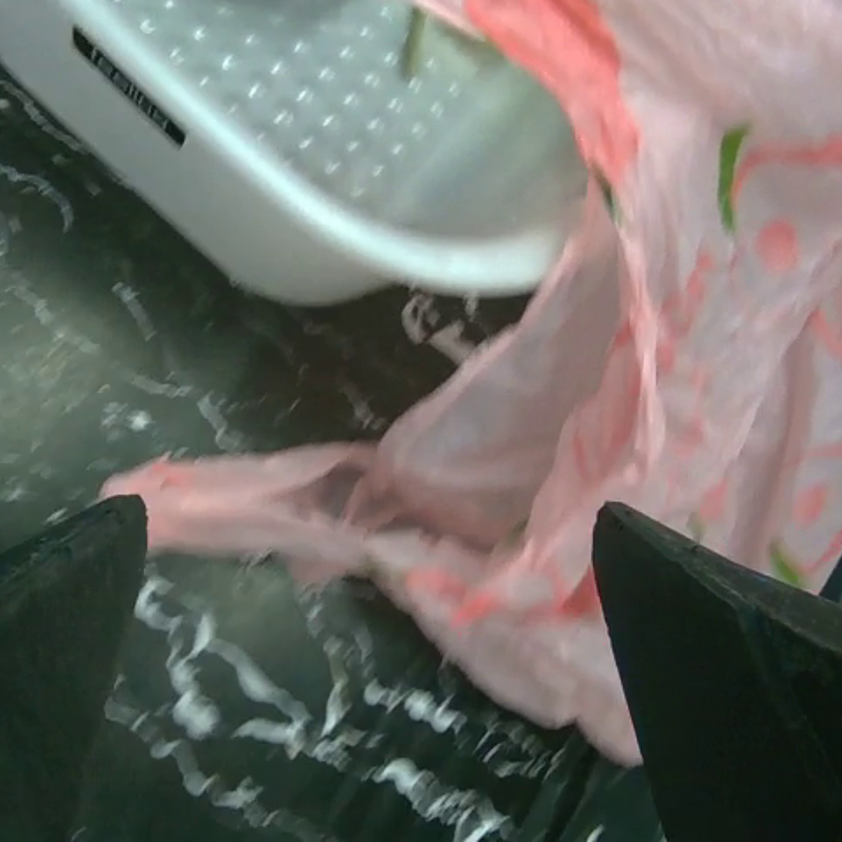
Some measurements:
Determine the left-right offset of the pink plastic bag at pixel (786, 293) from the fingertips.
6.5 inches to the right or so.
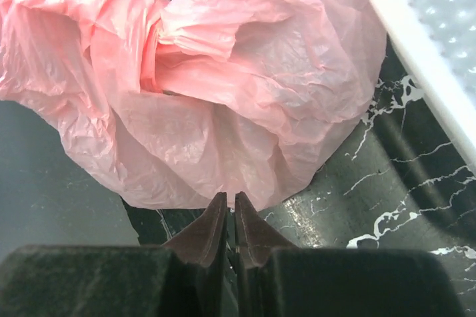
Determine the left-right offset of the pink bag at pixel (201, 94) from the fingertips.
0.5 inches to the left or so.
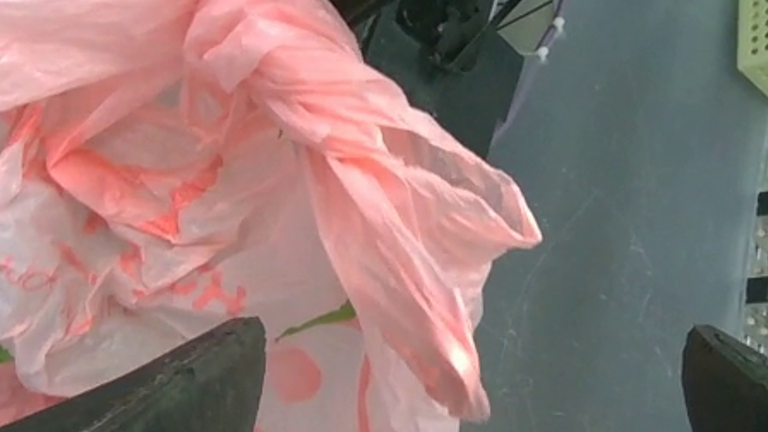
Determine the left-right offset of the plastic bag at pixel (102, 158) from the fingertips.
4.1 inches to the left or so.
